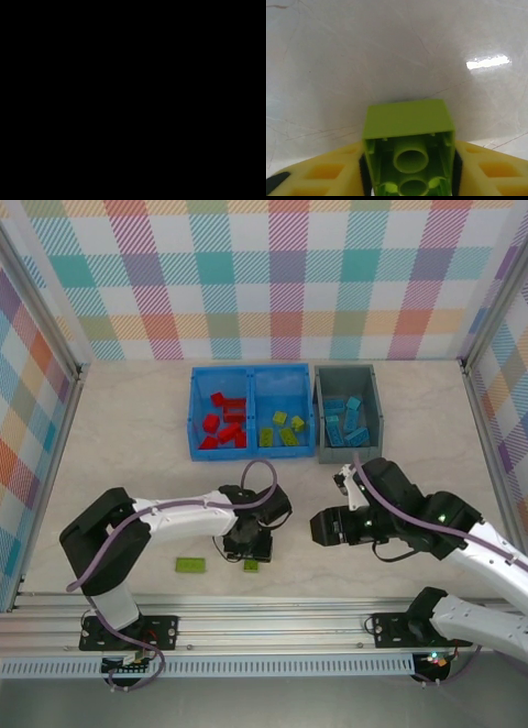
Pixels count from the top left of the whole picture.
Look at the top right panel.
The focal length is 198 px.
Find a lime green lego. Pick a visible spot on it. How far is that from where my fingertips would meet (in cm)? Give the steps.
Where the fingertips would meet: at (410, 150), depth: about 9.3 cm
Lime green lego: at (408, 121), depth: about 7.0 cm
Forward = object depth - fingertip depth = 7.0 - 9.3 = -2.3 cm
Right of the fingertips: about -0.1 cm
Down from the fingertips: about -1.9 cm
Total distance = sqrt(forward^2 + right^2 + down^2) = sqrt((-2.3)^2 + (-0.1)^2 + (-1.9)^2) = 3.0 cm
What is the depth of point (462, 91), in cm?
8.6
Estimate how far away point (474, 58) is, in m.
0.08
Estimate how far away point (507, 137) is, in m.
0.10
